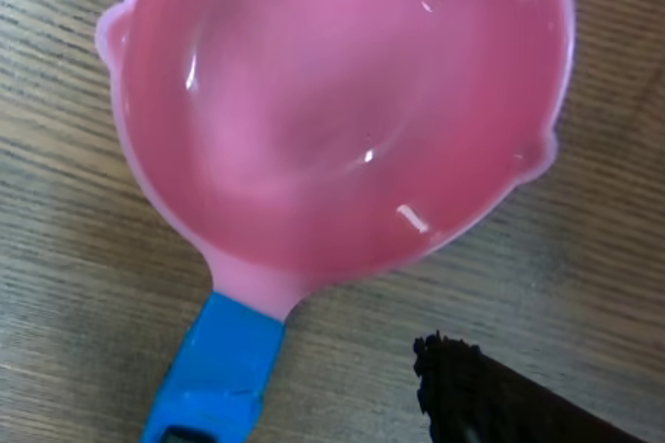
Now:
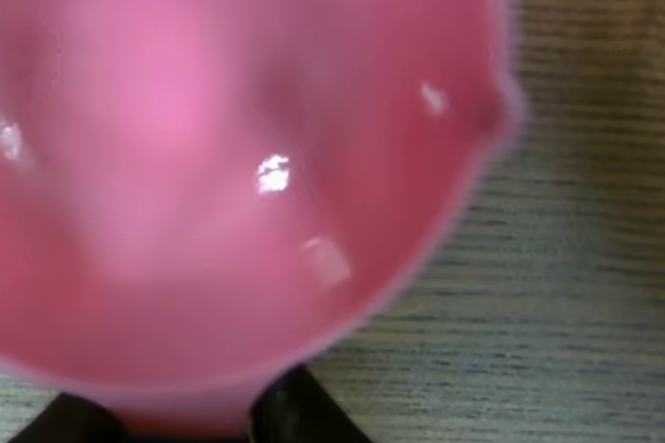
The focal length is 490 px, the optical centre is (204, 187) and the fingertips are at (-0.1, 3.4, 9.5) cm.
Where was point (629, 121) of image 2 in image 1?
[615, 168]
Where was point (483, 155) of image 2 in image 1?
[522, 178]
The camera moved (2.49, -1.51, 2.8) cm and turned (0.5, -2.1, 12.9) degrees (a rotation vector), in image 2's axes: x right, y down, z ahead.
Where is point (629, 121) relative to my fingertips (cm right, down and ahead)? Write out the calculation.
In image 1: (615, 168)
Lens distortion: small
With the camera's turn undone = (615, 168) rotated by (-0.5, 2.1, -12.9) degrees = (631, 76)
Shift in y = 76 - 121 = -45 px
Pixels from centre = 76 - 187 = -111 px
Depth = (focal length * move down - pixels from centre * move ahead) / shift = (490 * (-1.51) - (-111) * 2.8) / (-45) = (-739.9 - (-310.8)) / (-45) = -429.1 / (-45) = 9.5 cm
Right of the camera = (x - centre x) * depth / focal length = (629 - 204) * 9.5 / 490 = 8.2 cm
Down from the camera = (y - centre y) * depth / focal length = (121 - 187) * 9.5 / 490 = -1.3 cm
From the fingertips = (right, down, depth) - fingertips = (8.2, -1.3, 9.5) - (-0.1, 3.4, 9.5) = (8.3, -4.7, 0.0) cm
If I closed now, would that point be between the fingertips? no
